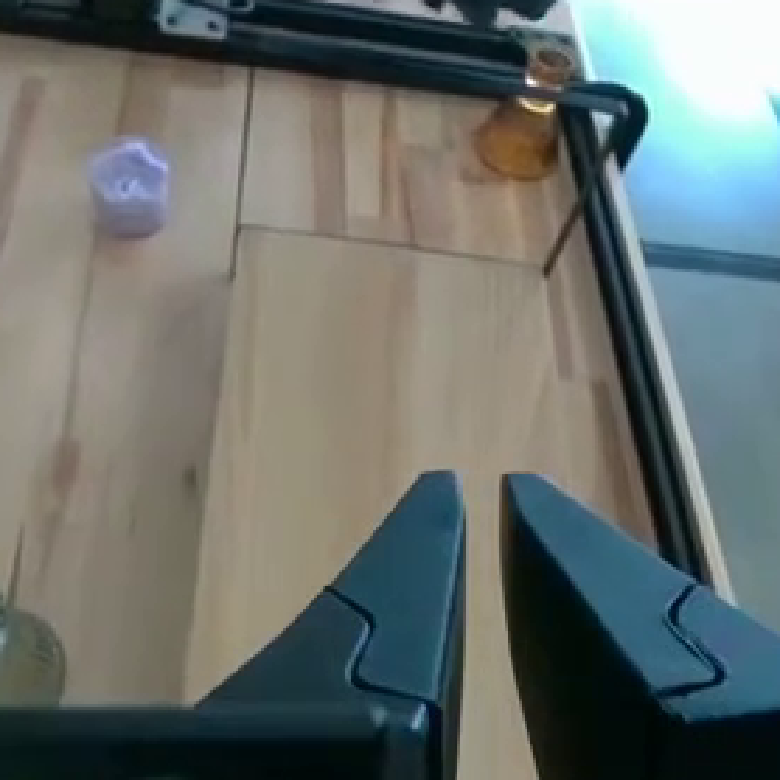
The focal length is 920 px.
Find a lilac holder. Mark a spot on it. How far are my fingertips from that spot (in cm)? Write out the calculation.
Where the fingertips would meet: at (501, 520), depth: about 10.9 cm
Lilac holder: at (127, 166), depth: about 58.6 cm
Ahead = object depth - fingertip depth = 58.6 - 10.9 = 47.7 cm
Right of the fingertips: about -19.4 cm
Down from the fingertips: about -14.6 cm
Total distance = sqrt(ahead^2 + right^2 + down^2) = sqrt(47.7^2 + (-19.4)^2 + (-14.6)^2) = 53.5 cm
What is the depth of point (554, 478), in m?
0.547
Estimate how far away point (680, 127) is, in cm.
226.4
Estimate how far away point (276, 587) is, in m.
0.437
